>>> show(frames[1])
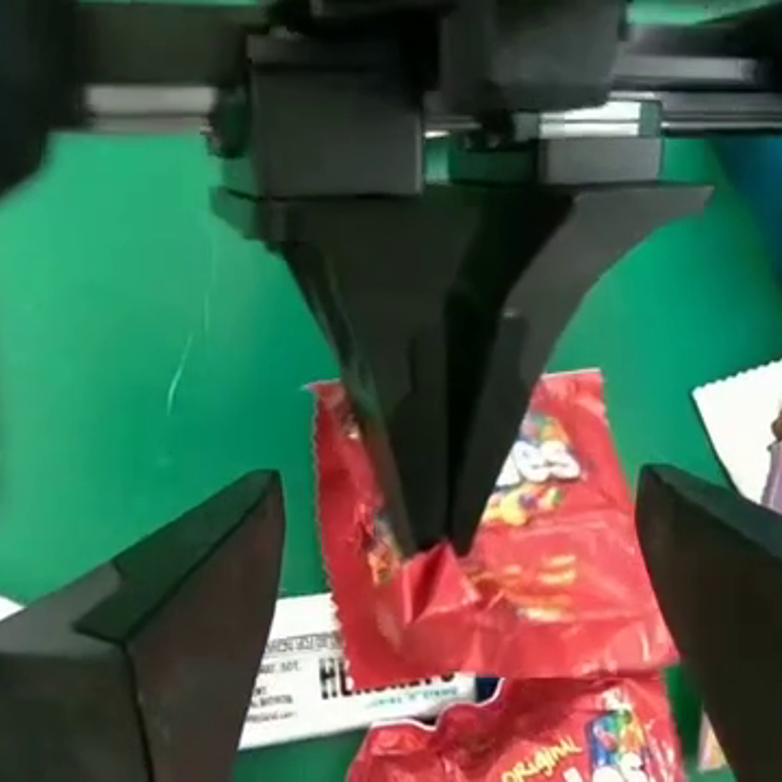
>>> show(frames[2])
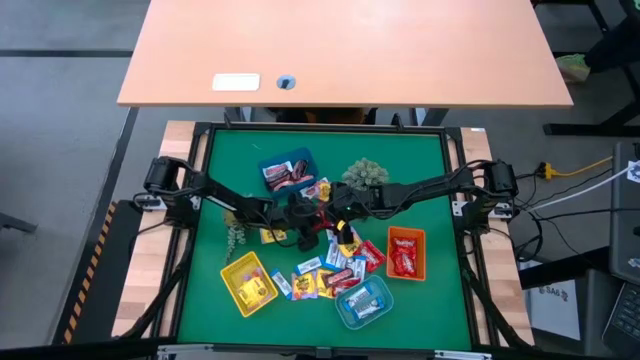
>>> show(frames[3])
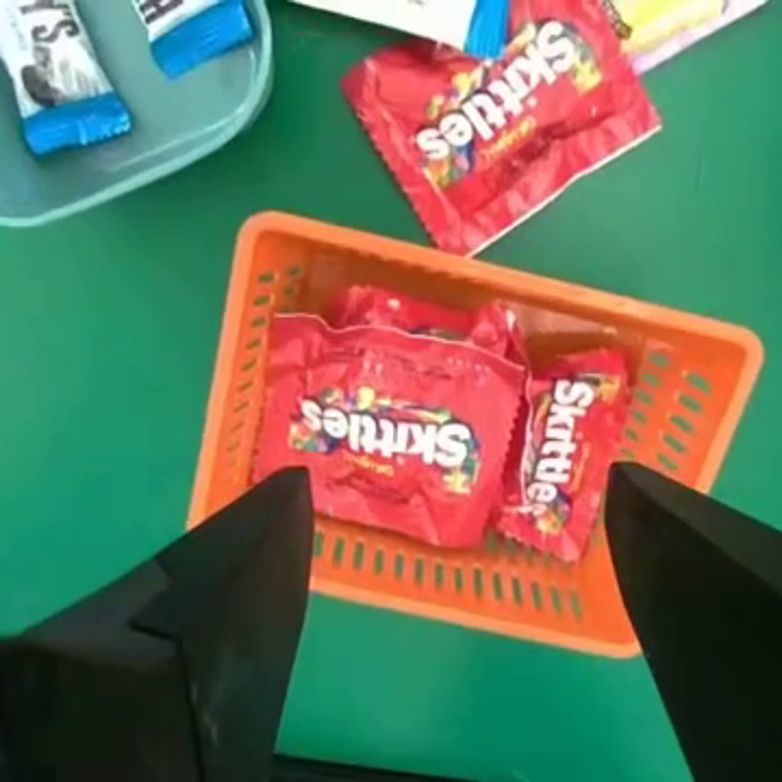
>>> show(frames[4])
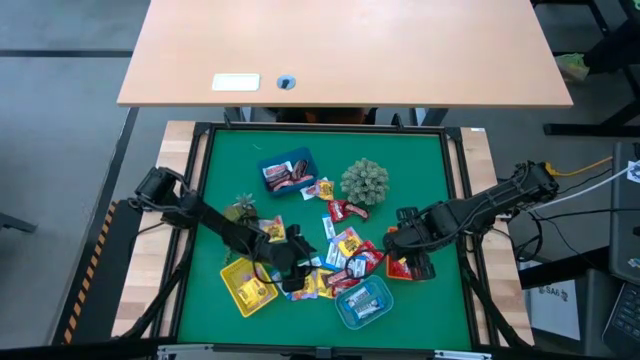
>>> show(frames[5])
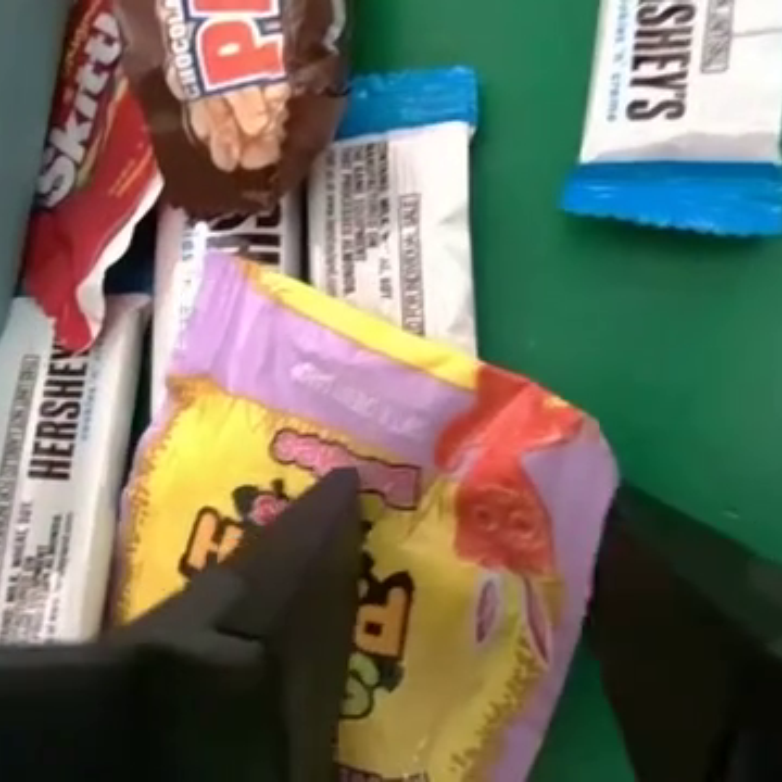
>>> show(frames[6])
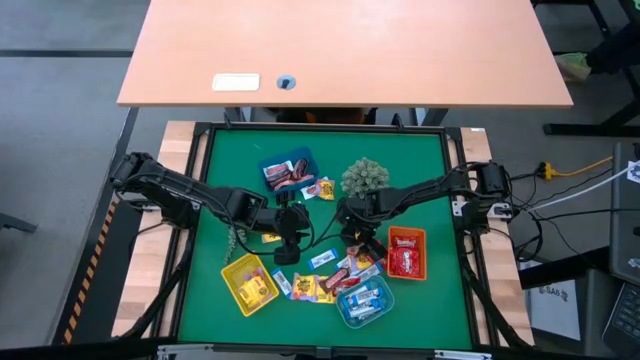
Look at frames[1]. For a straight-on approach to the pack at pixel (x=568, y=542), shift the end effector 0.029 m right and 0.029 m down.
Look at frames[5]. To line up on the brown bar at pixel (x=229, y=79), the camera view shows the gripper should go up.
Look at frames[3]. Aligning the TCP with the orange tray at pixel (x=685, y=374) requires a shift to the right.
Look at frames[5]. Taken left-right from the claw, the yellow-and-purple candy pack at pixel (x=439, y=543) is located 0.003 m left.
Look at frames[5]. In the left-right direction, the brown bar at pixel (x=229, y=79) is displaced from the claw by 0.035 m left.
